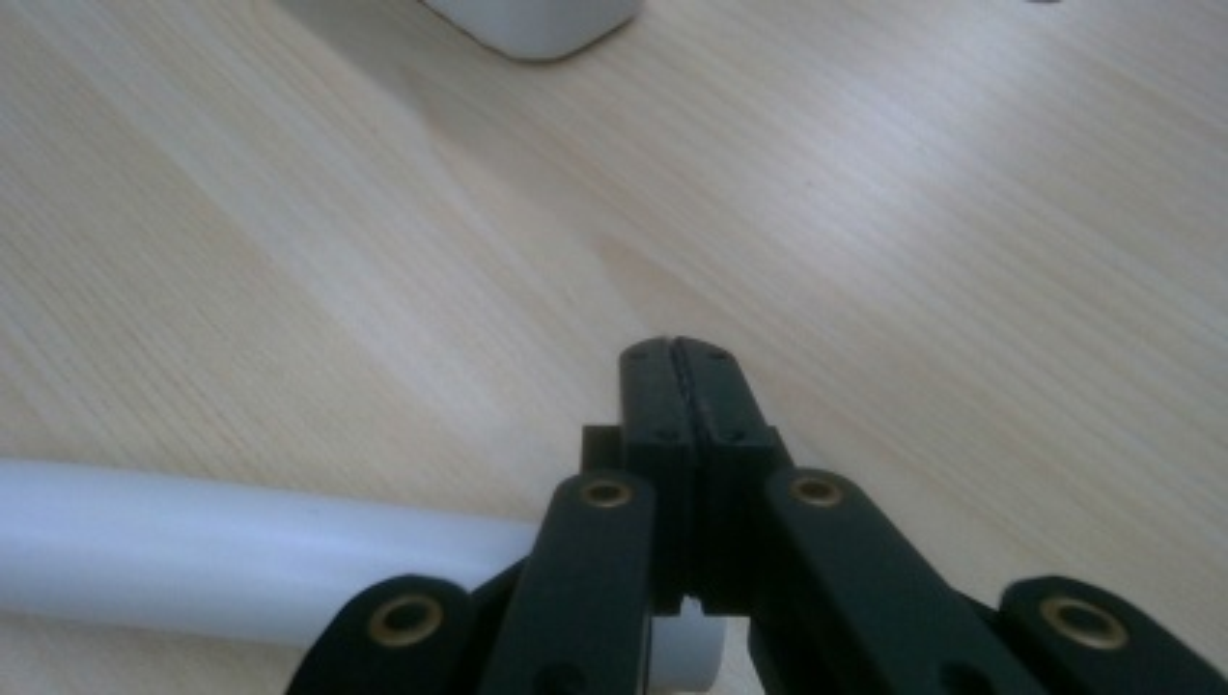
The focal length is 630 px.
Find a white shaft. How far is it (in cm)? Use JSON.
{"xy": [134, 548], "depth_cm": 10.2}
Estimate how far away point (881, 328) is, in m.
0.17
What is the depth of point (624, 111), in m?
0.20
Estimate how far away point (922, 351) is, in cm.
17.3
